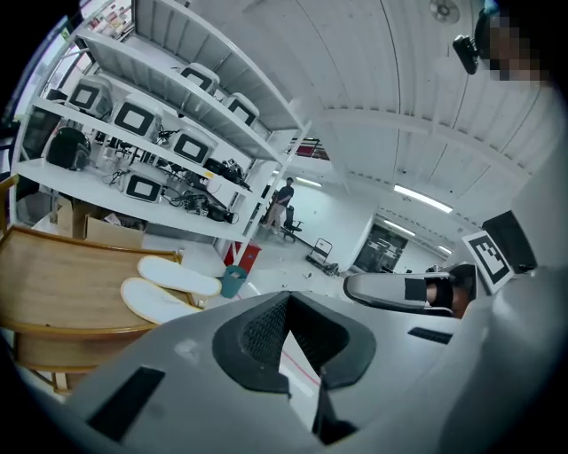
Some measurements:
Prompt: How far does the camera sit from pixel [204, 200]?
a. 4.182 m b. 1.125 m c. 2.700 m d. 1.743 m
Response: b. 1.125 m

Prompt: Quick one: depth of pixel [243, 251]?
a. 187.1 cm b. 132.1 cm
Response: b. 132.1 cm

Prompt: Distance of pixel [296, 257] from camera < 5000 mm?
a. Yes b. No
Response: a. Yes

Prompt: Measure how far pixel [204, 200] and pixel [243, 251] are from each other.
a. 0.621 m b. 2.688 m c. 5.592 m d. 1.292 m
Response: a. 0.621 m

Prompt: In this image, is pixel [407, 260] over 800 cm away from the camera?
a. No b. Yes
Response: a. No

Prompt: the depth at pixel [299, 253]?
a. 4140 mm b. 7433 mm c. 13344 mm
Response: a. 4140 mm

